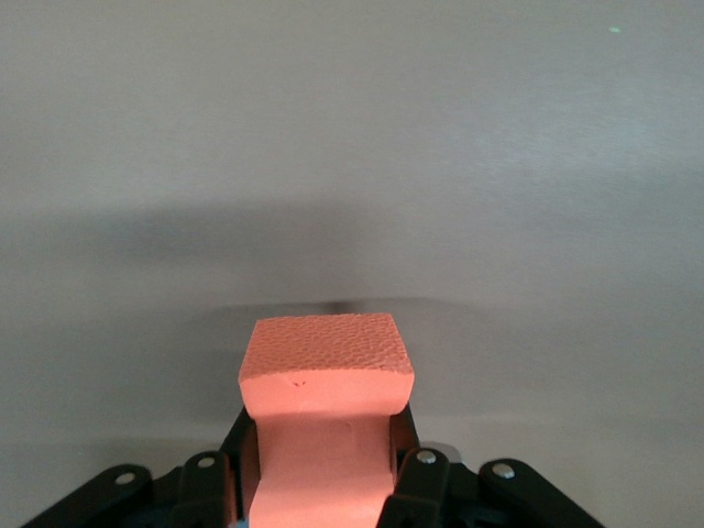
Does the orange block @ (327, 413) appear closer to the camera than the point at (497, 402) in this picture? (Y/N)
Y
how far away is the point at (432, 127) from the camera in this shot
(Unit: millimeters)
approx. 217 millimeters
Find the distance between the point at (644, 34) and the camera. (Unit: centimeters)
approx. 20.4 centimeters
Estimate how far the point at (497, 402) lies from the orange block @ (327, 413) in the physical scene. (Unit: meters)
approx. 0.142 meters
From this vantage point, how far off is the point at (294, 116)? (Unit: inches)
approx. 8.6 inches
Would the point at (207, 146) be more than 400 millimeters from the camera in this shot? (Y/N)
N
